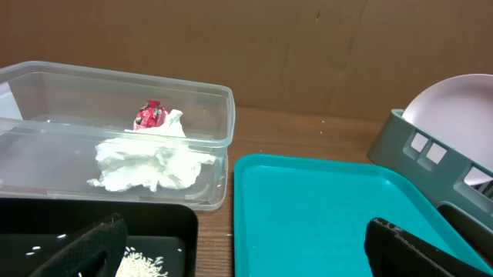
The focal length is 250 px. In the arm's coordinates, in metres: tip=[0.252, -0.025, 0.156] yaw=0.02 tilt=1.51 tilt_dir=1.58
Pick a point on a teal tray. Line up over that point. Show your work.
Teal tray: at (309, 201)
Going straight down, the gripper lands: below the picture
Error right in the picture ~ 0.121 m
Error up in the picture ~ 0.204 m
Picture right, in the arm's axes = (cos(yaw), sin(yaw)) = (cos(0.02), sin(0.02)) = (1.000, 0.020)
Picture up, in the arm's axes = (-sin(yaw), cos(yaw)) = (-0.020, 1.000)
Move = error right * picture right + error up * picture up = 0.121 * (1.000, 0.020) + 0.204 * (-0.020, 1.000) = (0.117, 0.206) m
Goal = tip + move = (0.252, -0.025) + (0.117, 0.206) = (0.369, 0.181) m
Length of the move = sqrt(0.117**2 + 0.206**2) = 0.237 m
Already lined up (within 0.02 m)? 0.237 >= 0.02, so no
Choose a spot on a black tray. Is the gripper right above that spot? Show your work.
Black tray: at (36, 219)
Going straight down, the gripper lands: below the picture
Error right in the picture ~ -0.183 m
Error up in the picture ~ 0.105 m
Picture right, in the arm's axes = (cos(yaw), sin(yaw)) = (cos(0.02), sin(0.02)) = (1.000, 0.020)
Picture up, in the arm's axes = (-sin(yaw), cos(yaw)) = (-0.020, 1.000)
Move = error right * picture right + error up * picture up = -0.183 * (1.000, 0.020) + 0.105 * (-0.020, 1.000) = (-0.185, 0.101) m
Goal = tip + move = (0.252, -0.025) + (-0.185, 0.101) = (0.067, 0.076) m
Length of the move = sqrt((-0.185)**2 + 0.101**2) = 0.211 m
Lined up (within 0.02 m)? 0.211 >= 0.02, so no
